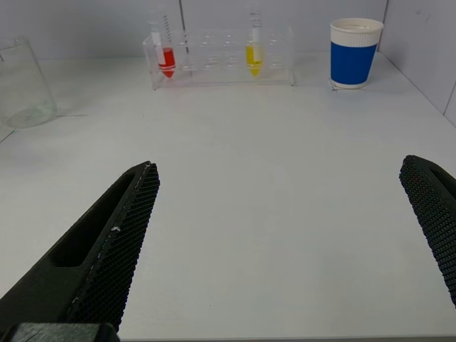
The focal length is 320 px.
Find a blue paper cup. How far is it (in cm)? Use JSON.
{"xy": [356, 32], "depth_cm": 45.2}
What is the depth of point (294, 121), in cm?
43.8
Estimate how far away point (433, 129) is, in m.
0.413
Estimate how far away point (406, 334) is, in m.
0.206
